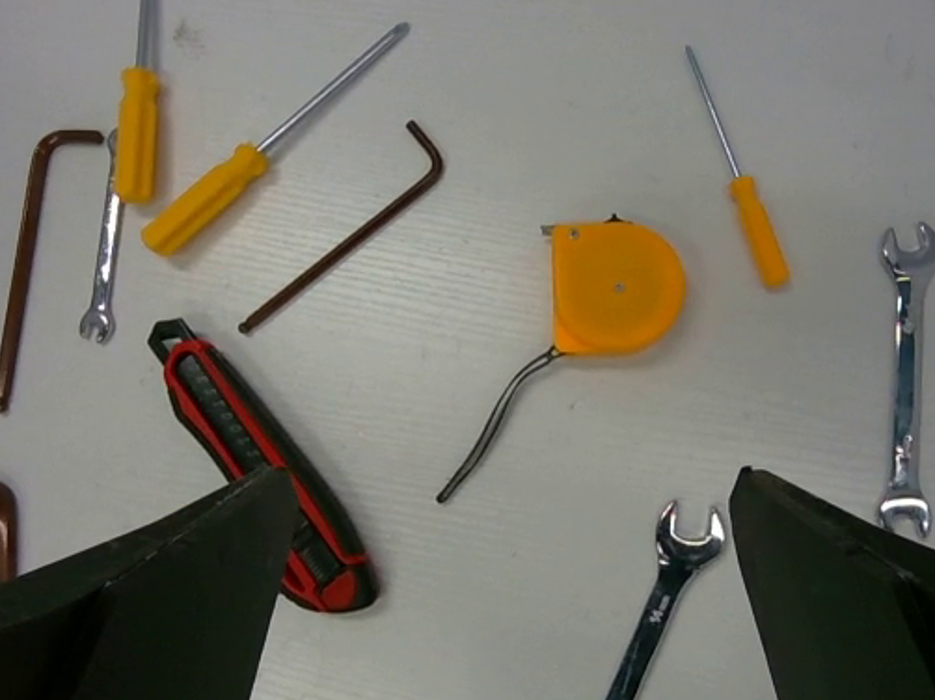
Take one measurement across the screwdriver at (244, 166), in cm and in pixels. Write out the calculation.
Physical span ≈ 16.2 cm
Endpoints: (151, 247), (408, 26)
Span in pixels = √((408 - 151)² + (247 - 26)²) = 339 px
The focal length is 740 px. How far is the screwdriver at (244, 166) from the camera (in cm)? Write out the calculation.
Depth = focal length · physical span / span in pixels = 740 · 16.2 / 339 = 35.4 cm
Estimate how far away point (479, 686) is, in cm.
31.2
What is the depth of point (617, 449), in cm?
31.8
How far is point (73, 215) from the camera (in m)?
0.363
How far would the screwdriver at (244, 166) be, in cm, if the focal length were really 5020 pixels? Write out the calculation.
Depth = focal length · physical span / span in pixels = 5020 · 16.2 / 339 = 239.9 cm
